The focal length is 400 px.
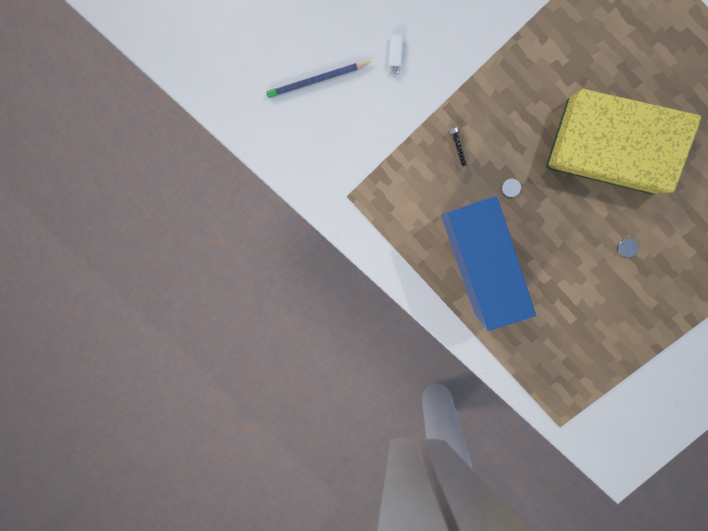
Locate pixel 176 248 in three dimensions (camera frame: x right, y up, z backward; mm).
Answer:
(-560, 54, -1256)

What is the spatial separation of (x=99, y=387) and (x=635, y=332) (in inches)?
59.84

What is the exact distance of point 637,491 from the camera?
1168 mm

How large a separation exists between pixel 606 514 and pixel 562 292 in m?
1.179

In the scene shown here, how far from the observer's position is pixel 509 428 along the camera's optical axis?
1.192 m

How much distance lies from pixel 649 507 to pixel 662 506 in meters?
0.033

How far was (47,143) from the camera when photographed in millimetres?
1269

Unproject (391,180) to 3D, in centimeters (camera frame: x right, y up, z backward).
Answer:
(4.0, 9.0, -42.5)

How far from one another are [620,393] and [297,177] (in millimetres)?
416

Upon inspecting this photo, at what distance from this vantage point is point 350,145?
42.7 centimetres

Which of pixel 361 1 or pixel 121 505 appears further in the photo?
pixel 121 505

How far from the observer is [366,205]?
0.430 metres

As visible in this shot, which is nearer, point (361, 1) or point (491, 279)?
point (491, 279)

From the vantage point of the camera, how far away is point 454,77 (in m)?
0.408

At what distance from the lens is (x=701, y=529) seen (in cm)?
115.7

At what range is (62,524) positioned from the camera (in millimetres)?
1420

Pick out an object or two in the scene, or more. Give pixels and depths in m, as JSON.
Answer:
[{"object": "bolt", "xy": [458, 145], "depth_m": 0.405}, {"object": "coin", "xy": [511, 187], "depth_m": 0.409}, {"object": "block", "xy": [488, 263], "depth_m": 0.354}, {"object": "plug", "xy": [396, 53], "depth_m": 0.404}, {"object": "sponge", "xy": [623, 142], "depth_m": 0.367}, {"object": "pencil", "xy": [315, 79], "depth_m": 0.417}]
